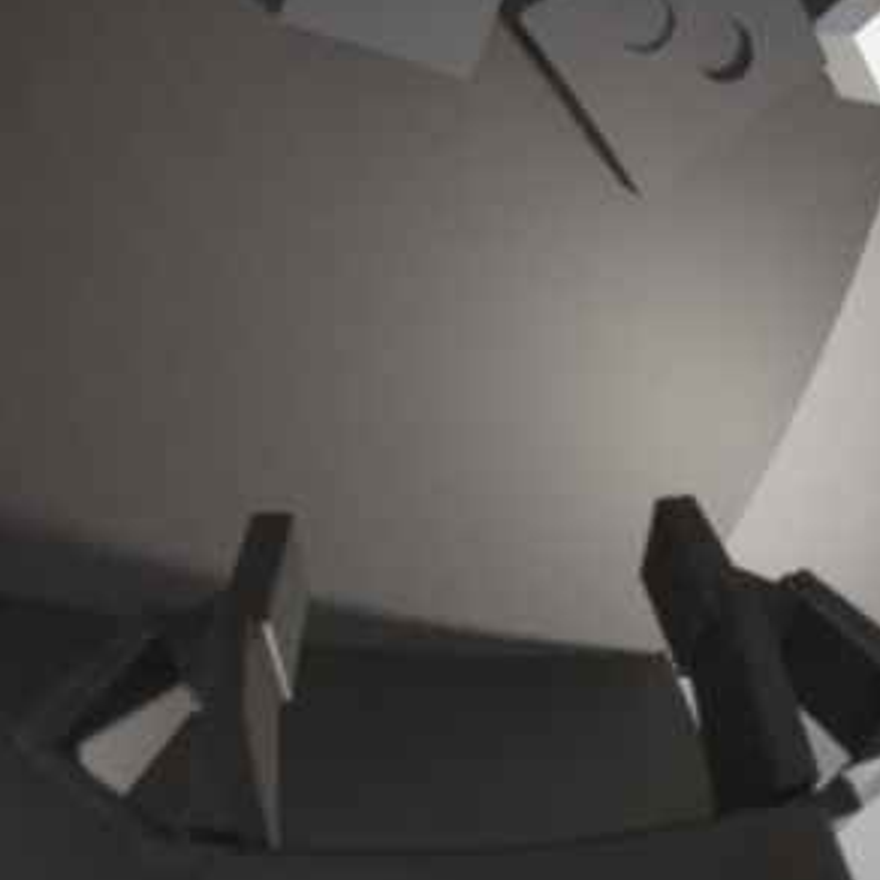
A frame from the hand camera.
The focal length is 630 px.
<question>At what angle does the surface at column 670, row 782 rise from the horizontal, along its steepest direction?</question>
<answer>~90 deg</answer>
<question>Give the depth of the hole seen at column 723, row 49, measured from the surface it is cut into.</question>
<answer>~0.8 cm</answer>
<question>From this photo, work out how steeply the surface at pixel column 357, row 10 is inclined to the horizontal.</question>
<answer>~0 deg</answer>
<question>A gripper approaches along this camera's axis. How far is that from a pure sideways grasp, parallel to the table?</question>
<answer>~56 deg</answer>
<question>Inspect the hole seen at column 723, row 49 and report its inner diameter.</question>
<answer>~4.2 cm</answer>
